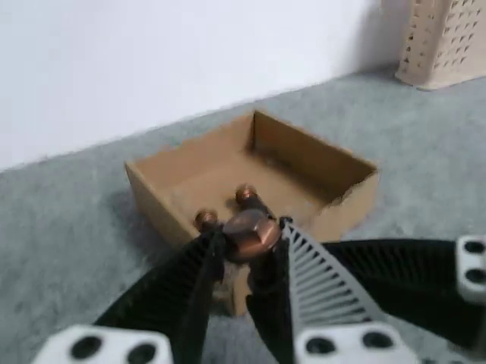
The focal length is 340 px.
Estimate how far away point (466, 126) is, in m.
0.42
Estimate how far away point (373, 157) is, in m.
0.38
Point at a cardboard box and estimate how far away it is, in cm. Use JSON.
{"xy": [163, 183], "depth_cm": 33.8}
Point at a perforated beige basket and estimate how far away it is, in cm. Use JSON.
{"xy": [448, 39], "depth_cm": 49.0}
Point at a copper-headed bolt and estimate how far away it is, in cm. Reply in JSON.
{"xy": [248, 230], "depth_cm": 11.2}
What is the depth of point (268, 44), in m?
0.49
